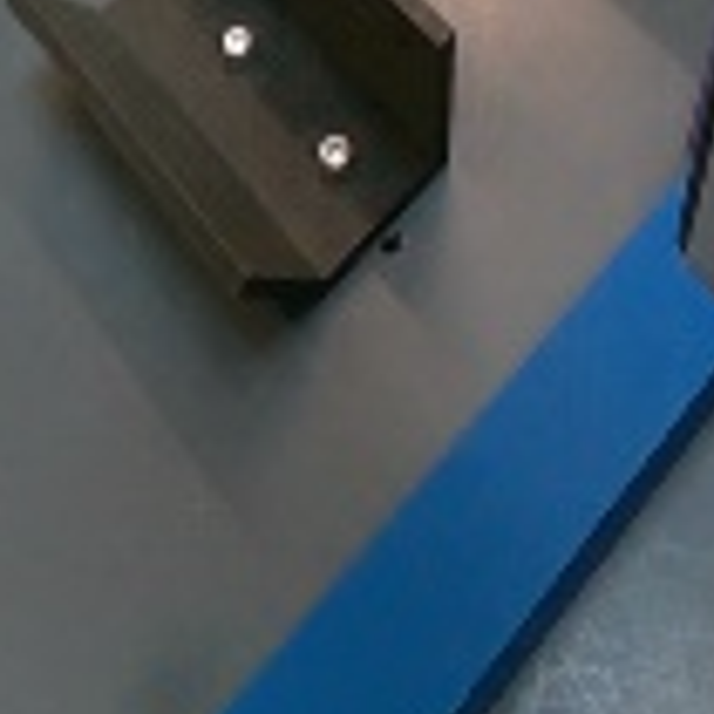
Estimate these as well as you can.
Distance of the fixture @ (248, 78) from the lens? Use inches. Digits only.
14.2
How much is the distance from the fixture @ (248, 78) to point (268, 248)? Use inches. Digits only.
2.5
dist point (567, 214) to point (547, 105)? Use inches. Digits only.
1.3
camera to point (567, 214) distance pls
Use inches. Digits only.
13.5
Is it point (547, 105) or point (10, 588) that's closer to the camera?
point (10, 588)
